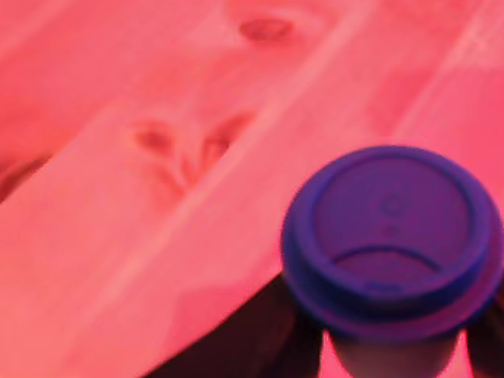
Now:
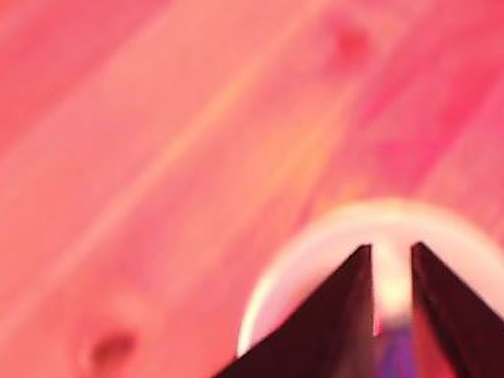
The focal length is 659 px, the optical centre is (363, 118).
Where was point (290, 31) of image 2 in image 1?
out of view
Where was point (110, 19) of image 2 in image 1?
[376, 102]
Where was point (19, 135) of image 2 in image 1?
hidden
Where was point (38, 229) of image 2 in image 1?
hidden
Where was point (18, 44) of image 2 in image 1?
[288, 135]
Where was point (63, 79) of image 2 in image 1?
hidden
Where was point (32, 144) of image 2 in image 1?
hidden
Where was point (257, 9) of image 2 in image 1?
out of view
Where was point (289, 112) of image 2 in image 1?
out of view
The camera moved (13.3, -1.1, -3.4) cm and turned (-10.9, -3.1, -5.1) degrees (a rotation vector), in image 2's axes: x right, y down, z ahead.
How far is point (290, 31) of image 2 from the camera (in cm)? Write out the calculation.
Same point in image 1: out of view, so can't triangulate
Estimated depth ≈ 29.9 cm
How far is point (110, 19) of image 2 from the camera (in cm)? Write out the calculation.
Same point in image 1: (376, 102)
Lens distortion: small
Without the rotation = (376, 102) rotated by (10.9, 3.1, 5.1) degrees = (420, -23)
Parallax in x = 420 − 110 = 310 px
Pixels from centre = 420 − 363 = 57 px
Depth = (focal length × move right − pixels from centre × move ahead) / parallax = (659 × 13.3 − 57 × (-3.4)) / 310 = (8764.7 − (-193.8)) / 310 = 8958.5 / 310 = 28.9 cm
